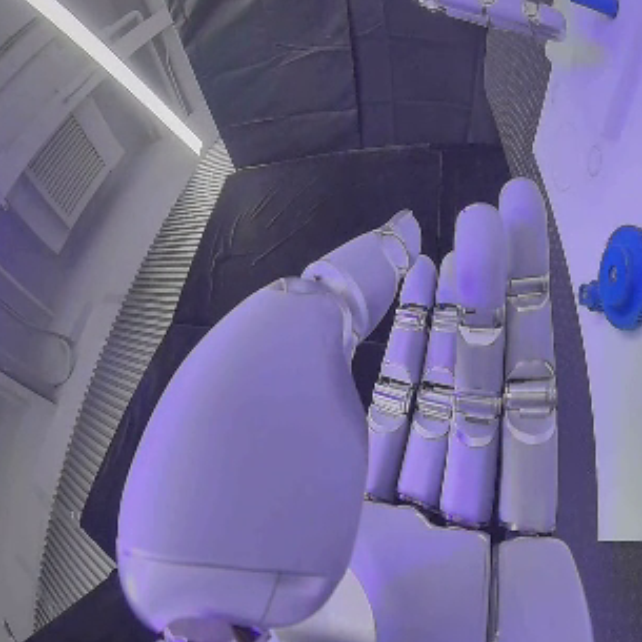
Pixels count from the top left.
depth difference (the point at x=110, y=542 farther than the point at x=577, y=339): 22 inches.
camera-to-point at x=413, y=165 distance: 43 inches.
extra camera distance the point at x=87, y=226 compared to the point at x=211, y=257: 16 inches.
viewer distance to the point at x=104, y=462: 37 inches.
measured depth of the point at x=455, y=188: 39 inches.
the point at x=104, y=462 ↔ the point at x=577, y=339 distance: 56 inches.
